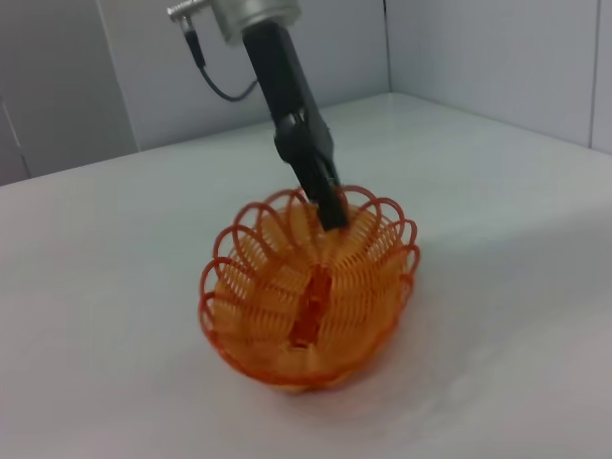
[request] Depth of pixel (512, 93) from the viewer?
[reply] around 70.6 cm
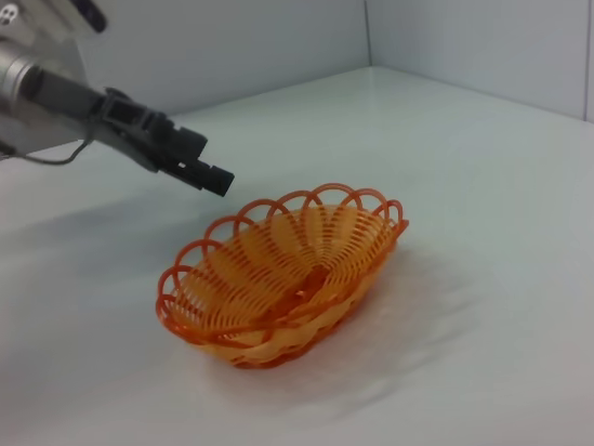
[request] Depth of the worktop at (502, 166) from the viewer?
[reply] around 56.7 cm
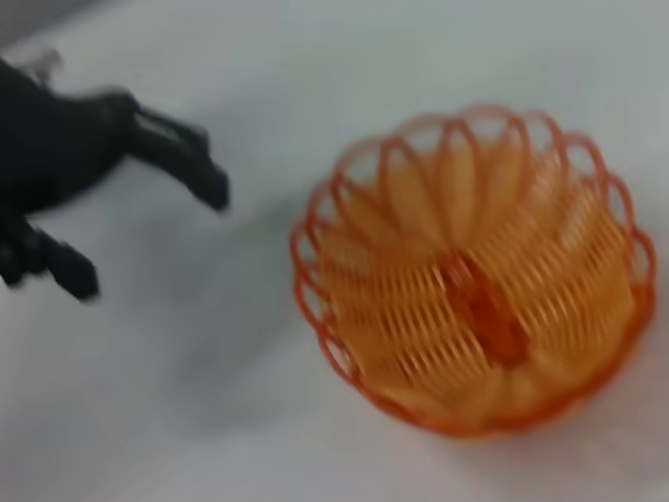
[request] Depth of the basket at (474, 285) from the viewer?
[reply] around 37.8 cm
